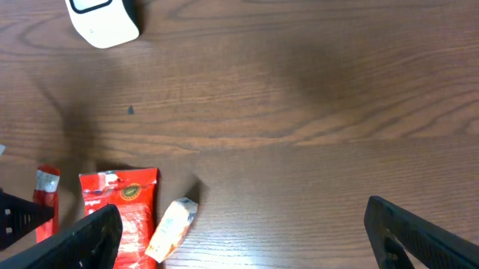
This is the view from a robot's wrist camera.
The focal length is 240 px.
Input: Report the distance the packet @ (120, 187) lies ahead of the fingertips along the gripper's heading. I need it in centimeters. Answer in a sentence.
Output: The fingertips would draw even with the packet @ (120, 187) after a forward move of 21.0 centimeters.
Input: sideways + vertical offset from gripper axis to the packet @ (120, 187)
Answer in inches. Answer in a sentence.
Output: The sideways and vertical offset from the gripper's axis to the packet @ (120, 187) is 6.6 inches left and 5.7 inches down.
